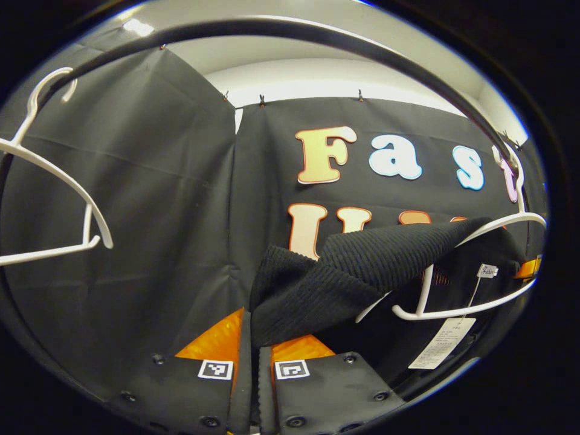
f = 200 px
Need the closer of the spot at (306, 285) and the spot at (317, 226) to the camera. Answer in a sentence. The spot at (306, 285) is closest.
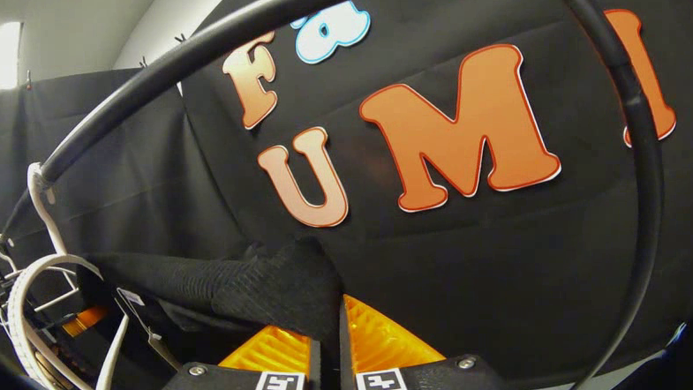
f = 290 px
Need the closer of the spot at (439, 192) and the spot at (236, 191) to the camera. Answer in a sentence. The spot at (439, 192) is closest.
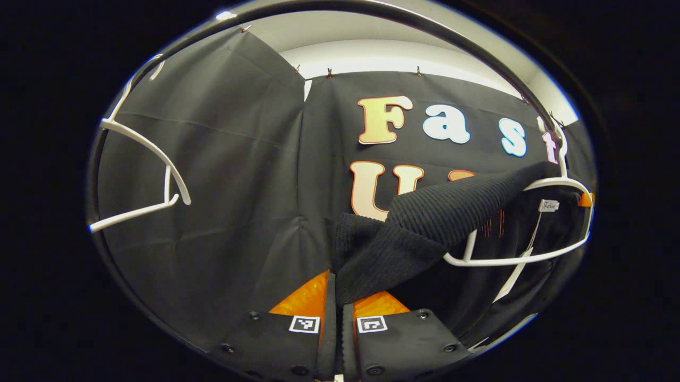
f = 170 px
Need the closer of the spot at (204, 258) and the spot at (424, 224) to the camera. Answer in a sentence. The spot at (424, 224) is closest.
